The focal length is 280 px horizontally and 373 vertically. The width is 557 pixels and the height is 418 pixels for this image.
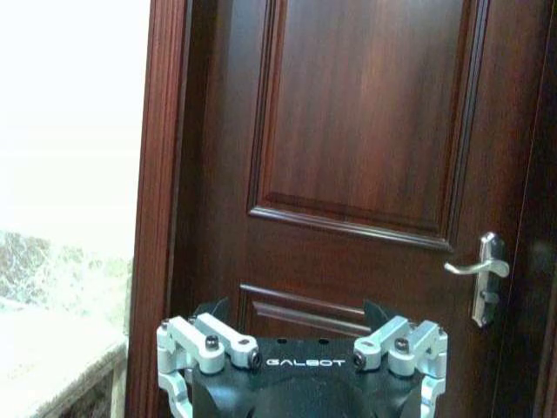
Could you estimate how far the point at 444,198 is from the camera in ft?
1.887

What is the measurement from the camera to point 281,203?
616 millimetres

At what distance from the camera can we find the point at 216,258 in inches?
24.78

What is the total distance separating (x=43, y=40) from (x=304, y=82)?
537 mm

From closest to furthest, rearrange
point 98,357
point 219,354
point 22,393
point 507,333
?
point 219,354 < point 22,393 < point 98,357 < point 507,333

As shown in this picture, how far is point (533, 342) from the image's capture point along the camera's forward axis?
1.639 feet

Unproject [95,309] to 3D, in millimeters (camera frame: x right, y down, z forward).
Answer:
(-368, 148, 549)

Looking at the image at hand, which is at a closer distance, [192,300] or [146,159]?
[146,159]

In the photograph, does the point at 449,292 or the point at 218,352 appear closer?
the point at 218,352

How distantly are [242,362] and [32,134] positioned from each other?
701mm

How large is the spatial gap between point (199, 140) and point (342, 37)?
1.123 feet

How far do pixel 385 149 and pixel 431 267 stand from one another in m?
0.205

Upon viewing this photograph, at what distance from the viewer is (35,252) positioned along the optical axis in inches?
22.26

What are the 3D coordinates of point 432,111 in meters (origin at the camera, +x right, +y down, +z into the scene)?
(0.302, -0.147, 0.575)

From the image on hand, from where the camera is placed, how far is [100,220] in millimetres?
563

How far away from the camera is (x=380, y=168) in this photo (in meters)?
0.590

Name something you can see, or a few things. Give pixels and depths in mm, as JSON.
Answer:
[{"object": "door handle", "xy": [481, 274], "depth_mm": 556}]

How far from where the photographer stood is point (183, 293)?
59.5cm
